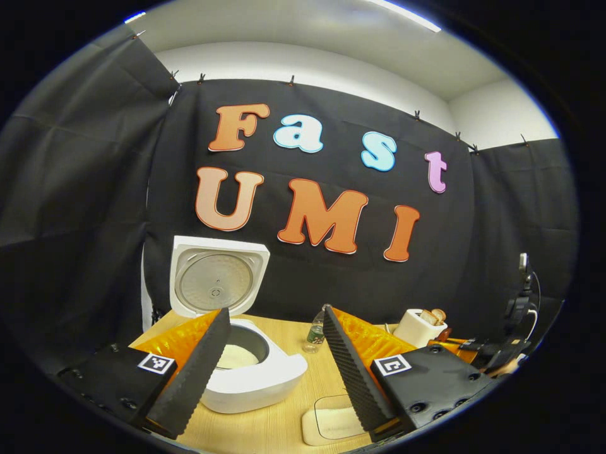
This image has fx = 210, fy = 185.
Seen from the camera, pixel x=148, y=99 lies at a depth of 57.6 centimeters.
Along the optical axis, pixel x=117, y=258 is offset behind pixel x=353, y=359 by 53.2 centimeters.
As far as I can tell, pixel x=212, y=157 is 84.5 centimeters from the camera.
